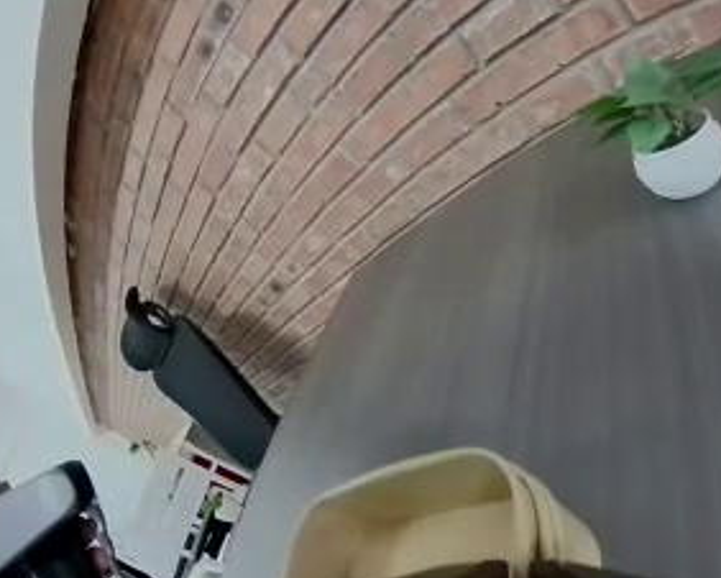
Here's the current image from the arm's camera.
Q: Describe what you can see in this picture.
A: A tilted view shows a grey tabletop beside a brick wall, with a dark bottle, a green plant in a white pot and a pale yellow open container.
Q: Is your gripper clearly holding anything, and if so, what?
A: Not clear from this view
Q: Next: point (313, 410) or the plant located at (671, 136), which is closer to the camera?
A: The nearer one is the plant located at (671, 136).
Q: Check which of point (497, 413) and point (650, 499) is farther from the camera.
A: That's point (497, 413).
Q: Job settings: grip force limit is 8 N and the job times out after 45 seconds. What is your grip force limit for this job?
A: My grip force limit is 8 N.
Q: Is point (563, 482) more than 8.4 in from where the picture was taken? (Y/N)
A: N
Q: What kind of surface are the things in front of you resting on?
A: A dark grey wood-grain tabletop
